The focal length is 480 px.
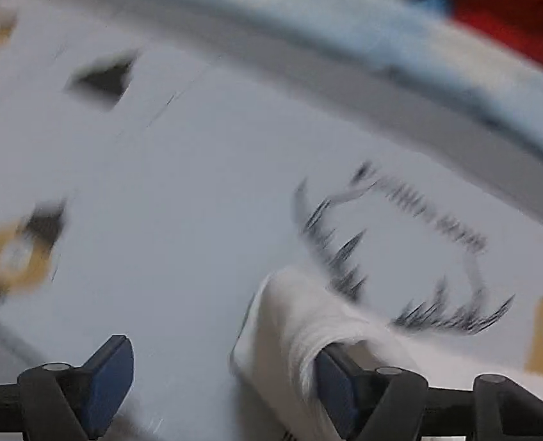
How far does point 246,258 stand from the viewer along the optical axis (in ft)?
0.954

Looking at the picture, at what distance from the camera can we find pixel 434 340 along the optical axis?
10.93 inches

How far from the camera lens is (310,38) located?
1.466 feet

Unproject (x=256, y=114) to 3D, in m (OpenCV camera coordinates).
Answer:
(-0.011, -0.083, 0.367)

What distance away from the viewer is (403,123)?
1.282 feet

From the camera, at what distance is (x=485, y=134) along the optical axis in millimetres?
406

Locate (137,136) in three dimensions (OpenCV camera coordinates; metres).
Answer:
(-0.097, -0.062, 0.335)

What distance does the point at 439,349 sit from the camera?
27.0cm

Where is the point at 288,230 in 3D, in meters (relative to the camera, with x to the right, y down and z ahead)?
(0.011, 0.006, 0.308)

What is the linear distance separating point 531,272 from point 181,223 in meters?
0.258

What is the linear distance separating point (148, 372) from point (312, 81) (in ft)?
0.921

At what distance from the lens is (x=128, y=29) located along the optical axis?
415 millimetres

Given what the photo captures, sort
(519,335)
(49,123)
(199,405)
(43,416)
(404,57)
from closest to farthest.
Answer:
(43,416)
(199,405)
(519,335)
(49,123)
(404,57)

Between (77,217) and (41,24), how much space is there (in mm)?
246

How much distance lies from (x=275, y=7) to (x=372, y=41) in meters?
0.106

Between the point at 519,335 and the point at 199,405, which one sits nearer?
the point at 199,405

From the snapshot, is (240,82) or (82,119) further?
(240,82)

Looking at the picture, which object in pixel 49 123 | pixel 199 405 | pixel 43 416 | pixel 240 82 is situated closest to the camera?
pixel 43 416

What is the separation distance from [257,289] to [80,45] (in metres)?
0.284

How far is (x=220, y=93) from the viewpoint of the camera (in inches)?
14.85

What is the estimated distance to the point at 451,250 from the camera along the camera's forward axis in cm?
32.0

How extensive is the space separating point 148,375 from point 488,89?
40.1 cm

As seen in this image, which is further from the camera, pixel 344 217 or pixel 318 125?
pixel 318 125
